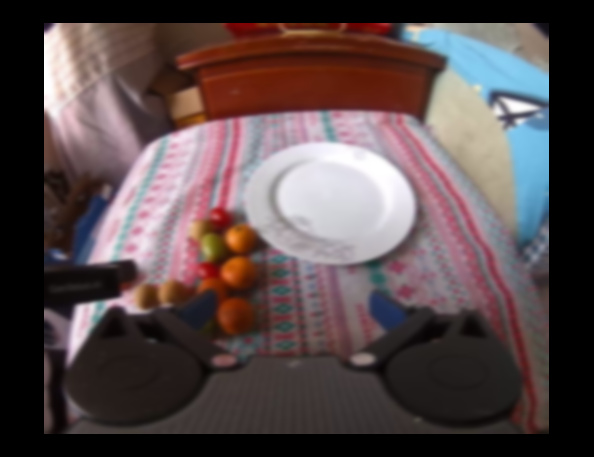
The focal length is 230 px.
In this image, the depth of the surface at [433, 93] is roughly 35.1 centimetres.
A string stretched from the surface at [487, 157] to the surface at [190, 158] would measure 47.8 centimetres.
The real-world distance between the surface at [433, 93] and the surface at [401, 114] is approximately 9.2 centimetres.
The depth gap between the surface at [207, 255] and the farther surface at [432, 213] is 3.6 centimetres.
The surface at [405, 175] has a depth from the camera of 30.4 centimetres.
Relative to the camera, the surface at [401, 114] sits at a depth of 39.0 centimetres.
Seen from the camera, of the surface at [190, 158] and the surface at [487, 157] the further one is the surface at [190, 158].
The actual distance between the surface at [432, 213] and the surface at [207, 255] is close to 26.8 centimetres.
